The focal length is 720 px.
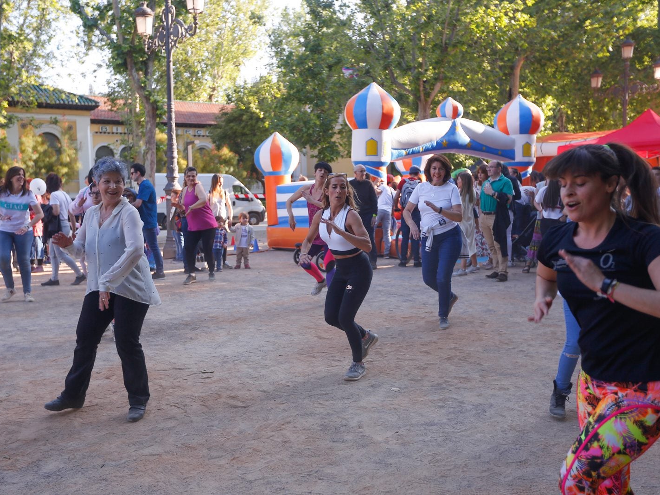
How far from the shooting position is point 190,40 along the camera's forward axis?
35091mm

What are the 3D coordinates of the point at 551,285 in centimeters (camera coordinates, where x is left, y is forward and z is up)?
(-88, 284, -15)

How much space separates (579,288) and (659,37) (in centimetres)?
3080

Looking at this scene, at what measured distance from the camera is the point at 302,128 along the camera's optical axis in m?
26.2

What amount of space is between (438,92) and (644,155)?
10.4m

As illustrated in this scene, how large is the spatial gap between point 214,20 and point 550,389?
97.7 ft

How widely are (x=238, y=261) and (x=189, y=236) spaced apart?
2.57 meters

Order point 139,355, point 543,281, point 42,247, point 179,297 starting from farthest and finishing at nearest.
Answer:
point 42,247, point 179,297, point 139,355, point 543,281

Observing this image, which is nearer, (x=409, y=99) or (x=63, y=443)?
(x=63, y=443)

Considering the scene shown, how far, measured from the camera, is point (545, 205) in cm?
953

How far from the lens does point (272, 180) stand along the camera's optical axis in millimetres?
16607

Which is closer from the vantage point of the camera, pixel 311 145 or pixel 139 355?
pixel 139 355

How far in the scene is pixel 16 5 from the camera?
2900cm

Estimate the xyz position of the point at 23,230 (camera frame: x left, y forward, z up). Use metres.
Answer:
(3.86, 8.95, 0.21)

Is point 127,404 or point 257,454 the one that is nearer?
point 257,454

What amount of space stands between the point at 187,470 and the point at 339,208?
263 cm

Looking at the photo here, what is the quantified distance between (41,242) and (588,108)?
87.9 feet

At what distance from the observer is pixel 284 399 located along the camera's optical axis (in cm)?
509

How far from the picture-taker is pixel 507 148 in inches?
693

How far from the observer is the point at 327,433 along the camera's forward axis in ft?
14.4

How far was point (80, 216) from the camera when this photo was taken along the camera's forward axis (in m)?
14.3

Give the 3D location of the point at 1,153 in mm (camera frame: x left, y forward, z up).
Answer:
(15643, 33837, 4463)

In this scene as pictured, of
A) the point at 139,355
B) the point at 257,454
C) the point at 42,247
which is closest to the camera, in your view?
the point at 257,454
